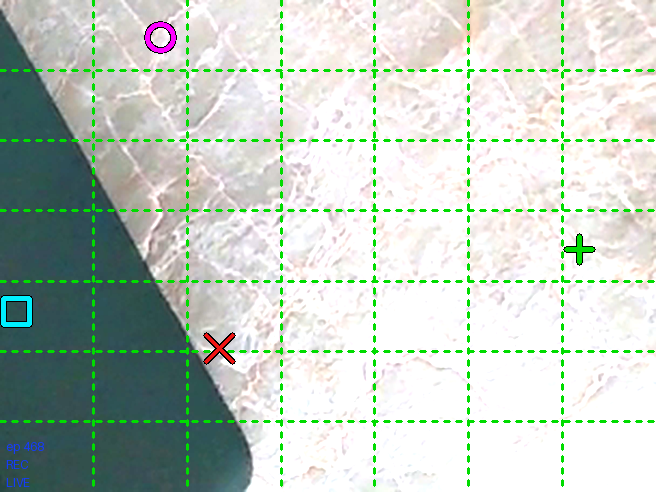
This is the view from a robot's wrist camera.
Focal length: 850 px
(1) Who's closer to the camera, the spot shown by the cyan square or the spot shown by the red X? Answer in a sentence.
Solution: Between the spot shown by the cyan square and the spot shown by the red X, the lens is nearest to the spot shown by the cyan square.
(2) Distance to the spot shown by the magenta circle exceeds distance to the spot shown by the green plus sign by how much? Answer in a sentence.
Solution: Relative to the camera, the spot shown by the magenta circle is deeper than the spot shown by the green plus sign by 0.036 meters.
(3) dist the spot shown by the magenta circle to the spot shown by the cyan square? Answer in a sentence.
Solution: The direct distance between the spot shown by the magenta circle and the spot shown by the cyan square works out to 0.061 meters.
